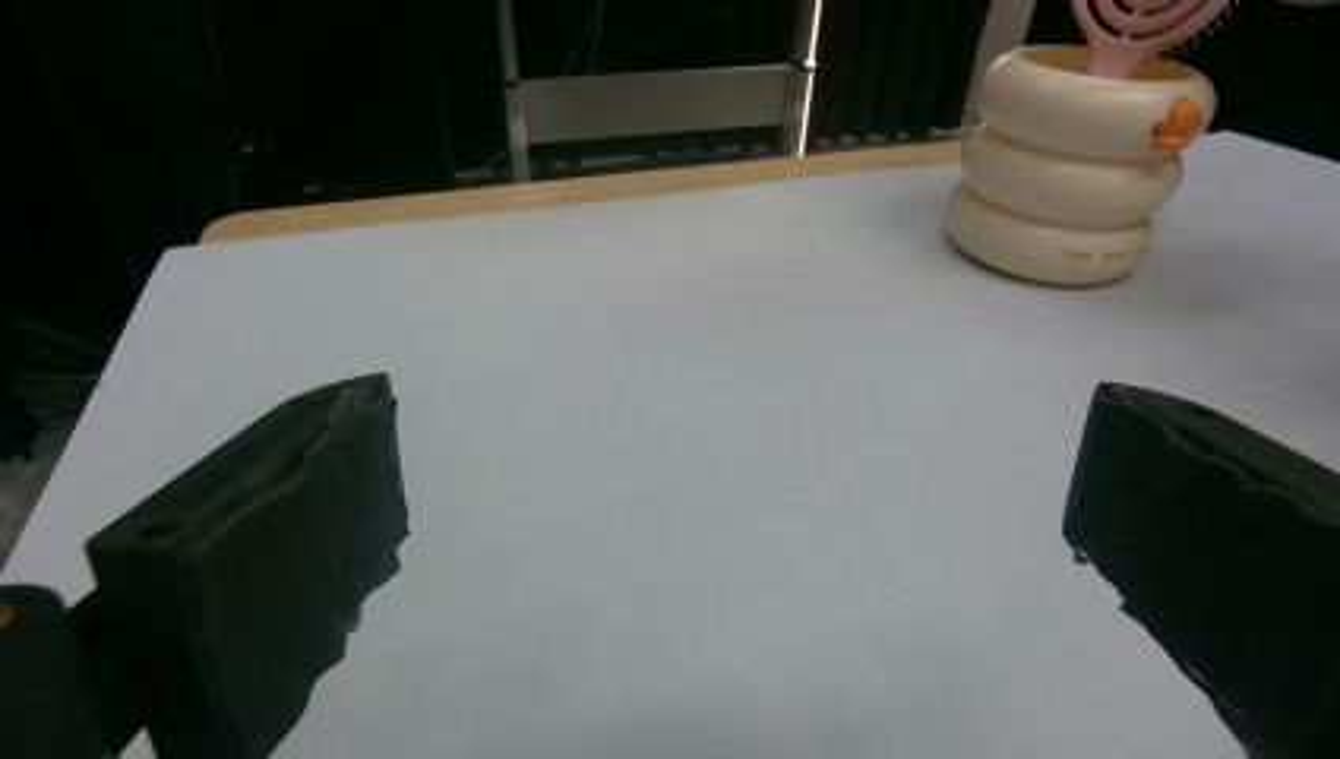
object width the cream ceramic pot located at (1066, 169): 9.5 cm
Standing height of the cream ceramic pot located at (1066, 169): 9.7 cm
